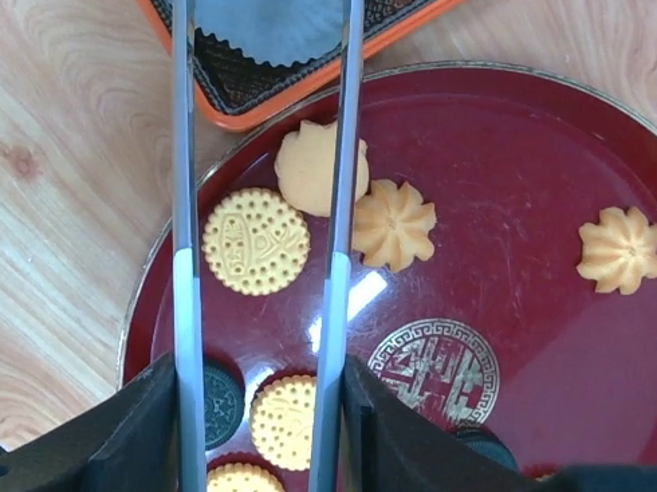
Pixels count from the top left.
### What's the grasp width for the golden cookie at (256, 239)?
48 millimeters.

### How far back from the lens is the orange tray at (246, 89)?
226 millimeters.

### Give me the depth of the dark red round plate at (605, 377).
296 millimeters.

